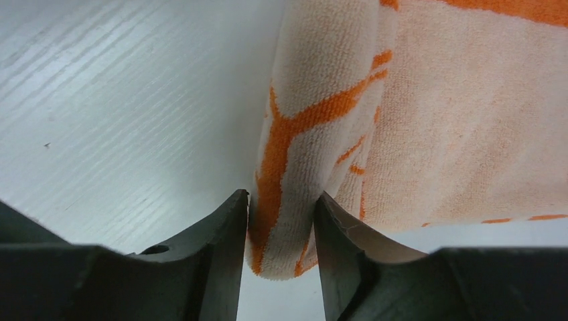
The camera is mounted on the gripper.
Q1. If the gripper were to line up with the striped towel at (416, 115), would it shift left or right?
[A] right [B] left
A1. [A] right

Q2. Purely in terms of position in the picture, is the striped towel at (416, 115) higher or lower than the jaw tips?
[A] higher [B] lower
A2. [A] higher

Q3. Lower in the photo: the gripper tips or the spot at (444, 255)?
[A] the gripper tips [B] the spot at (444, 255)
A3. [B] the spot at (444, 255)

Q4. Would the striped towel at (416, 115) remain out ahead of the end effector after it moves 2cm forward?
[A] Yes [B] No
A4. [A] Yes

